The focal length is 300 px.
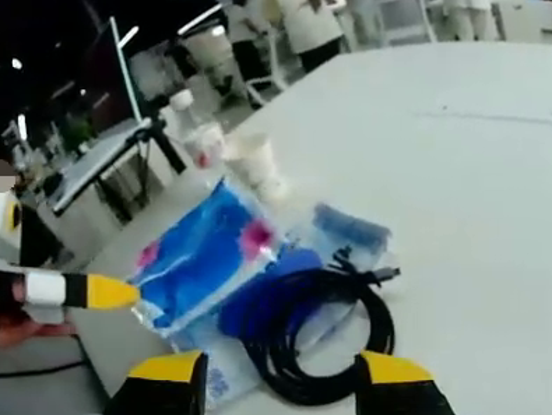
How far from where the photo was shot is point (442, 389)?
0.144 metres

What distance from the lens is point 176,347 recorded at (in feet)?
0.747

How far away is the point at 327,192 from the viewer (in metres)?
0.368

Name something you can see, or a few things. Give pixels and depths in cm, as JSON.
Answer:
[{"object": "flatter blue packet", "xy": [331, 232], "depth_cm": 28.7}]

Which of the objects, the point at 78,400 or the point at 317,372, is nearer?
the point at 317,372

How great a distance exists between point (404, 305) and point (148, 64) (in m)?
4.995

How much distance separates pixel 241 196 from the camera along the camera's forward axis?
0.227 m

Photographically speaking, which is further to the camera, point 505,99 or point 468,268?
point 505,99

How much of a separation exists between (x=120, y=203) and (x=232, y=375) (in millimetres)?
1551

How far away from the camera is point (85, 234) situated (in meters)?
1.396

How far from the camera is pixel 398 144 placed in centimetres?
38.7

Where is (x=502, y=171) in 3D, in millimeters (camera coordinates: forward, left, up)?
(264, -258, 43)

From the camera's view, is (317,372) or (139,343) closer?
(317,372)

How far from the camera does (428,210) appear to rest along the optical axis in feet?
0.898

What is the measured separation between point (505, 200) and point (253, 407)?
11.78 inches

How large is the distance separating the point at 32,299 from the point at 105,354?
0.188 meters

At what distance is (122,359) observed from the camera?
27.2 cm

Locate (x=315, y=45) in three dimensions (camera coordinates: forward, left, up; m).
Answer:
(1.897, -0.284, 1.171)
